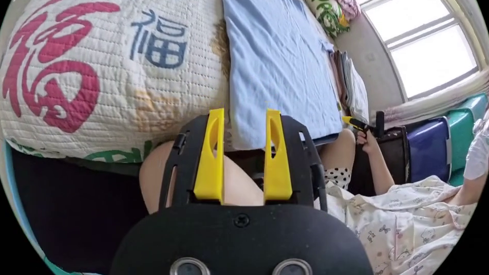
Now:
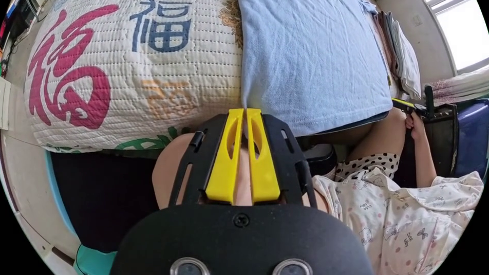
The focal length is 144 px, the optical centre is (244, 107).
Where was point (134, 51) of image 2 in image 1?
[131, 59]
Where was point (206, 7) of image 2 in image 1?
[199, 34]
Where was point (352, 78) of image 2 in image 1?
[308, 108]
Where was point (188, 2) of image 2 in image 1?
[184, 24]
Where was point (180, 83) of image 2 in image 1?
[171, 98]
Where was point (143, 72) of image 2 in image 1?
[138, 82]
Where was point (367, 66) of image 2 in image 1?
[321, 98]
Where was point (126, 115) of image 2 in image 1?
[109, 123]
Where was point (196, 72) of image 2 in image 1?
[187, 91]
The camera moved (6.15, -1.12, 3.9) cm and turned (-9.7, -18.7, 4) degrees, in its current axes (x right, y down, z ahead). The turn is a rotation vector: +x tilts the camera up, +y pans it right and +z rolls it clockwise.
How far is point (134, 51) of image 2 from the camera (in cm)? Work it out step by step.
Match in image 1: (131, 59)
Lens distortion: too large to triangulate
Depth by eye ~ 20.2 cm
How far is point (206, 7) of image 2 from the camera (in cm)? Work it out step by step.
Match in image 1: (199, 34)
Lens distortion: too large to triangulate
Depth by eye ~ 26.9 cm
